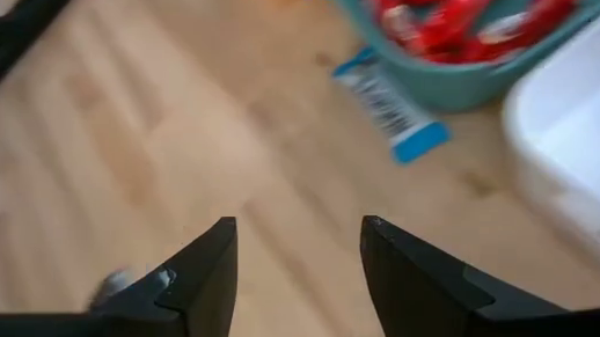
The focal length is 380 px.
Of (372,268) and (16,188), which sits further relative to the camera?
(16,188)

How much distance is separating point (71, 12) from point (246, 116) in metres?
0.34

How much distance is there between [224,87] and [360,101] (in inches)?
5.04

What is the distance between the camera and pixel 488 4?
0.25 meters

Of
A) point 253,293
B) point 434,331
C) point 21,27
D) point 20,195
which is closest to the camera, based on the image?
point 434,331

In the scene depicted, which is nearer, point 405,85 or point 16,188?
point 405,85

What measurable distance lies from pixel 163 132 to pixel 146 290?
0.30 metres

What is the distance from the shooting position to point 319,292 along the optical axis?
0.804 feet

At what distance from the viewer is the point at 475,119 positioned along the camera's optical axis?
241 mm

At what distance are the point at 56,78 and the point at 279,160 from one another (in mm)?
335

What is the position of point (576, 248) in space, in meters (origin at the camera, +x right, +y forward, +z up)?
(0.142, 0.203, -0.041)

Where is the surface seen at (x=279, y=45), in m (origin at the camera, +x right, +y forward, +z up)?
(-0.018, 0.319, 0.103)

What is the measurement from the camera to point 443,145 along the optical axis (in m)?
0.24

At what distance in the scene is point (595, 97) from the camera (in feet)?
0.71

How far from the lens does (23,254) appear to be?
0.36 meters

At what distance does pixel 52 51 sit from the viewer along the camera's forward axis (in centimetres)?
45.9

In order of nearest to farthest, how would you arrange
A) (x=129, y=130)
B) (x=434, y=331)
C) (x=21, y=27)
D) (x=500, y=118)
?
(x=434, y=331) → (x=500, y=118) → (x=129, y=130) → (x=21, y=27)

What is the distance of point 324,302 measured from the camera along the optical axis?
0.24m

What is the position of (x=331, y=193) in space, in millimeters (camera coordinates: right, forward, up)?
(21, 262, -17)

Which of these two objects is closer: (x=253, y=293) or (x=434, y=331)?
(x=434, y=331)

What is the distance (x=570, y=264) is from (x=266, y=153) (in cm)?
19.7

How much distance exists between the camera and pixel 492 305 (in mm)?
64

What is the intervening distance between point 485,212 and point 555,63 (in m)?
0.09
